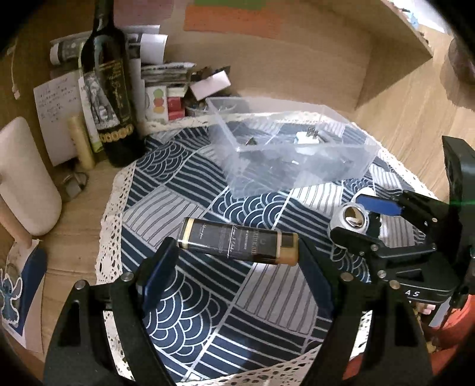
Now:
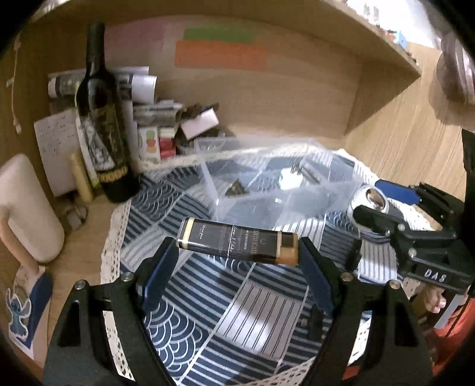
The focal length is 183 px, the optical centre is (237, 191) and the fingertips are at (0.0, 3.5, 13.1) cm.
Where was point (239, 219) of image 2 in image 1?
[256, 179]
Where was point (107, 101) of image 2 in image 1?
[114, 57]
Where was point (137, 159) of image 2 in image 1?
[143, 120]
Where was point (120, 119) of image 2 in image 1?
[127, 77]
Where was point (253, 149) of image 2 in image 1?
[266, 113]
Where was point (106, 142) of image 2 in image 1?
[111, 99]
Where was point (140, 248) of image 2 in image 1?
[146, 209]
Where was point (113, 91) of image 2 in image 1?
[121, 47]
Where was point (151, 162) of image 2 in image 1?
[158, 123]
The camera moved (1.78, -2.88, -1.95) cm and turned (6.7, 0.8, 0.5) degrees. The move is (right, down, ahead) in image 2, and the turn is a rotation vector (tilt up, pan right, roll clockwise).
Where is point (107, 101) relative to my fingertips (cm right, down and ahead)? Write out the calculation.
Same point in image 1: (114, 57)
Lens distortion: too large to triangulate
Depth ≈ 17.5 cm
Right of the camera ≈ -17.4 cm
Down from the camera ≈ -12.1 cm
Offset = (right, down, depth) - fingertips = (-17.4, -12.1, 17.5) - (0.0, 3.5, 13.1) = (-17.4, -15.6, 4.4) cm
If I closed now, would that point be between the fingertips? no
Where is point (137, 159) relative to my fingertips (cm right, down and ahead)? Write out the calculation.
Same point in image 1: (143, 120)
Lens distortion: too large to triangulate
Depth ≈ 29.2 cm
Right of the camera ≈ -18.1 cm
Down from the camera ≈ -5.8 cm
Offset = (right, down, depth) - fingertips = (-18.1, -5.8, 29.2) - (0.0, 3.5, 13.1) = (-18.1, -9.3, 16.1) cm
If I closed now, would that point be between the fingertips? no
